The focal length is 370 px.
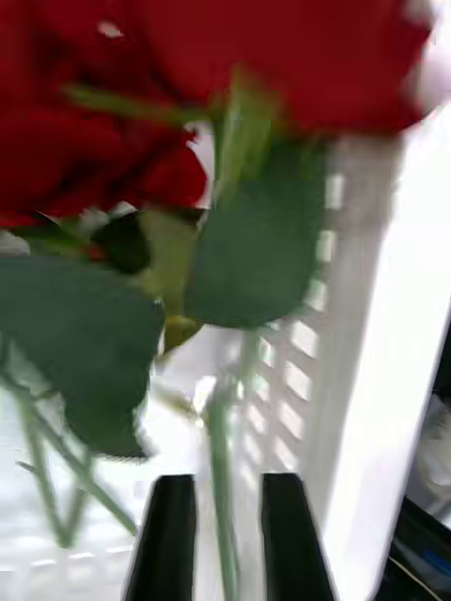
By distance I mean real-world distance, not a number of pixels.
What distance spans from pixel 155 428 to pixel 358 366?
0.490 feet

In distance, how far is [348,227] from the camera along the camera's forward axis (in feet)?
0.564

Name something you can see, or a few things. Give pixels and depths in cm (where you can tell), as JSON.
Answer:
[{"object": "slotted wall", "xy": [309, 376], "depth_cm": 20.1}, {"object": "red flowers", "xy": [236, 55]}]

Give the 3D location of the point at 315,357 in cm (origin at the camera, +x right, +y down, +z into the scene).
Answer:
(5.0, 3.0, 19.6)

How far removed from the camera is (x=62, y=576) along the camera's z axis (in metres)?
0.251

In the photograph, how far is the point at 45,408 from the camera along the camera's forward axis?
23.2 cm

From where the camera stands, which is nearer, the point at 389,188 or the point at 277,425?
the point at 389,188

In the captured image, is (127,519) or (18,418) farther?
(127,519)

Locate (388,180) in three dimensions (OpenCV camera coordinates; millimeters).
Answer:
(70, -51, 154)

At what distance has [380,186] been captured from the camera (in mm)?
157

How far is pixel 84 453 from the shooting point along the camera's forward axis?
0.248m

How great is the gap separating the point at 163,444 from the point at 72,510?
0.079 metres

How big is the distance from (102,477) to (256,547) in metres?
0.118

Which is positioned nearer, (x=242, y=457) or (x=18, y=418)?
(x=18, y=418)

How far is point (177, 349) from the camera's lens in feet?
0.799

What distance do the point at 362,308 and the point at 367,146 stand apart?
0.234ft

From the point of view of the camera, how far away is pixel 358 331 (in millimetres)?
170

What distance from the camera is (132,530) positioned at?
0.275 metres
